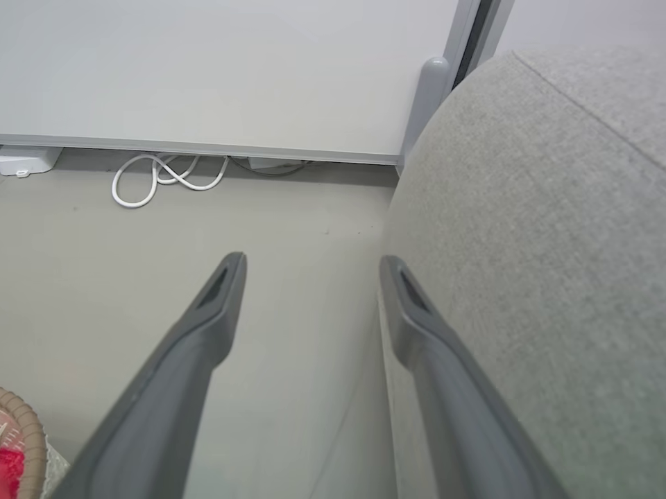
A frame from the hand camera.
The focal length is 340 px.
Q1. what depth is the spot at (594, 174) at
A1. The camera is separated from the spot at (594, 174) by 12.3 cm.

Q2. What is the distance between the camera and the spot at (280, 263)?
A2. The spot at (280, 263) appears at a camera distance of 51.0 cm.

Q3. depth check: the spot at (411, 321) beyond the spot at (456, 122)?
A3. no

Q4. Which of these is closer to the viewer: the spot at (257, 143) or the spot at (257, 422)?
A4. From the camera's viewpoint, the closer of the spot at (257, 143) and the spot at (257, 422) is the spot at (257, 422).

Q5. how far is the spot at (257, 422) from the spot at (280, 263) in real life
A5. The distance separating the spot at (280, 263) and the spot at (257, 422) is roughly 22.6 cm.

Q6. The spot at (73, 258) is how far from the camera?
A6. Looking through the camera, the spot at (73, 258) is about 47.1 cm away.

Q7. Straight-line distance, the spot at (257, 143) to the spot at (594, 174)?
A7. The vector from the spot at (257, 143) to the spot at (594, 174) has a length of 53.3 cm.

